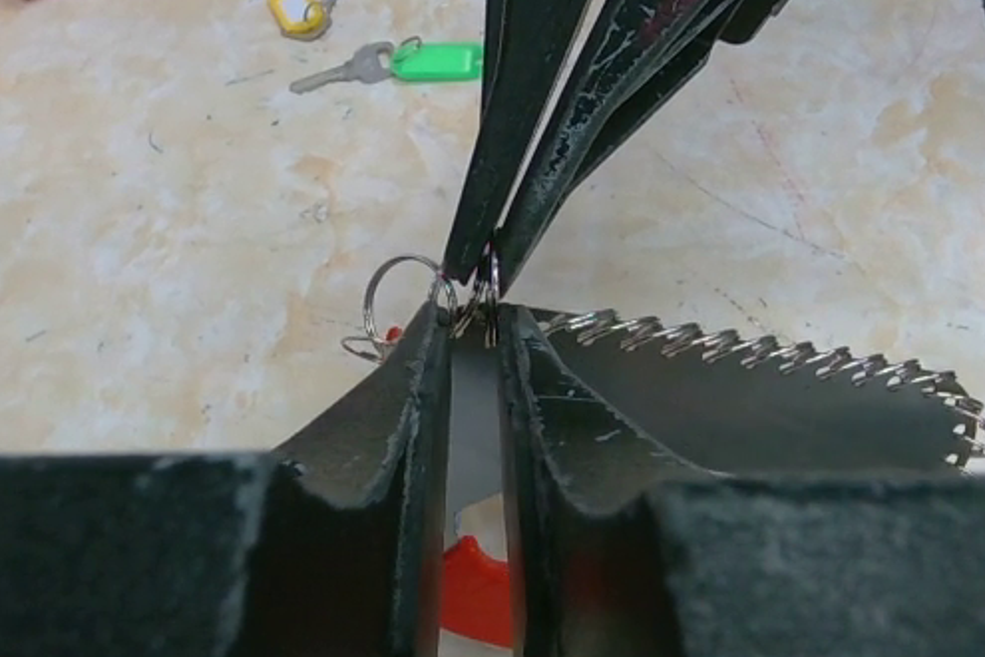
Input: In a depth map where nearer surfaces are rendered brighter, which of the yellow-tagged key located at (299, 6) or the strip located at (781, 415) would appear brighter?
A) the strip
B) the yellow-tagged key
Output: A
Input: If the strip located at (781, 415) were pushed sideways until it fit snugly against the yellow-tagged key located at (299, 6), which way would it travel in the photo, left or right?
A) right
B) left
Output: B
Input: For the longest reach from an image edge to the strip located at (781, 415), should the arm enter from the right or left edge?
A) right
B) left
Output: B
